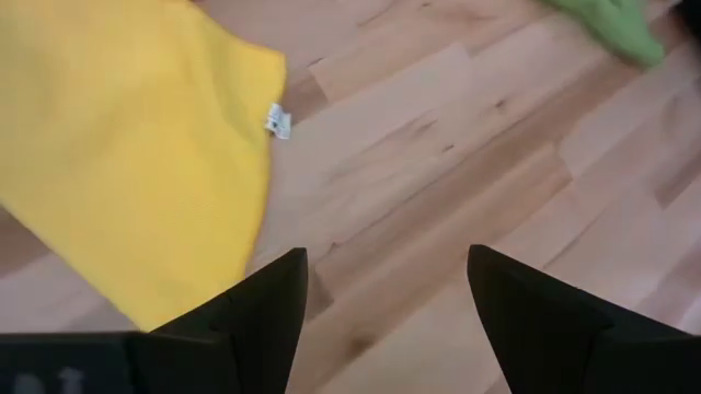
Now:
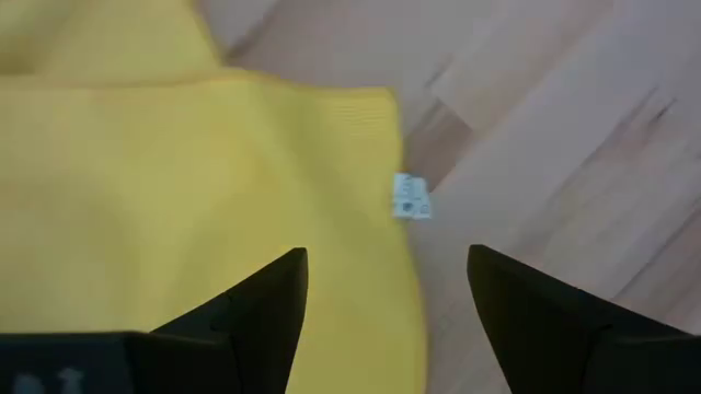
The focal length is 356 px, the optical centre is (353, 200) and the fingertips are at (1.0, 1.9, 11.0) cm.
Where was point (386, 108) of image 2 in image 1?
[279, 63]
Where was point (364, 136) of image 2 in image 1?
[260, 74]
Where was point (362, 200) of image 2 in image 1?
[247, 111]
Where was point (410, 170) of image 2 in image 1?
[283, 106]
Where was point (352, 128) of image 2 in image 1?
[254, 67]
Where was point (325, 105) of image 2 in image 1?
[241, 47]
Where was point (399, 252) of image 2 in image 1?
[261, 150]
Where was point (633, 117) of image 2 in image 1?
[414, 122]
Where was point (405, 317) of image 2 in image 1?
[253, 192]
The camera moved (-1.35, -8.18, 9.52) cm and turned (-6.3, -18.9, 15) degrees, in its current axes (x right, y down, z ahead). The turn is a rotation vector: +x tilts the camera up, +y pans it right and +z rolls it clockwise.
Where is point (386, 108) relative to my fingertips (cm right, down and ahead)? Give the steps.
In image 1: (279, 63)
Lens distortion: small
Without the rotation = (279, 63) rotated by (6.3, 18.9, -15) degrees = (357, 30)
Parallax in y = 30 - 108 = -78 px
Pixels from centre = 30 - 200 = -170 px
Depth = (focal length · move down - pixels from centre · move ahead) / parallax = (356 · (-8.18) - (-170) · 9.52) / (-78) = (-2912.08 - (-1618.4)) / (-78) = -1293.68 / (-78) = 16.6 cm
Right of the camera = (x - centre x) · depth / focal length = (386 - 353) · 16.6 / 356 = 1.5 cm
Down from the camera = (y - centre y) · depth / focal length = (108 - 200) · 16.6 / 356 = -4.3 cm
Offset = (right, down, depth) - fingertips = (1.5, -4.3, 16.6) - (1.0, 1.9, 11.0) = (0.5, -6.2, 5.6) cm
Is that point where the fingertips would close? no
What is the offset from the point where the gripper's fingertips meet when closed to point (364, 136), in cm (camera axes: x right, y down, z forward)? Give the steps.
In image 1: (260, 74)
Lens distortion: small
Without the rotation = (260, 74) rotated by (6.3, 18.9, -15) degrees = (343, 49)
Parallax in y = 49 - 136 = -87 px
Pixels from centre = 49 - 200 = -151 px
Depth = (focal length · move down - pixels from centre · move ahead) / parallax = (356 · (-8.18) - (-151) · 9.52) / (-87) = (-2912.08 - (-1437.52)) / (-87) = -1474.56 / (-87) = 16.9 cm
Right of the camera = (x - centre x) · depth / focal length = (364 - 353) · 16.9 / 356 = 0.5 cm
Down from the camera = (y - centre y) · depth / focal length = (136 - 200) · 16.9 / 356 = -3.0 cm
Offset = (right, down, depth) - fingertips = (0.5, -3.0, 16.9) - (1.0, 1.9, 11.0) = (-0.5, -4.9, 5.9) cm
Is that point where the fingertips would close? no
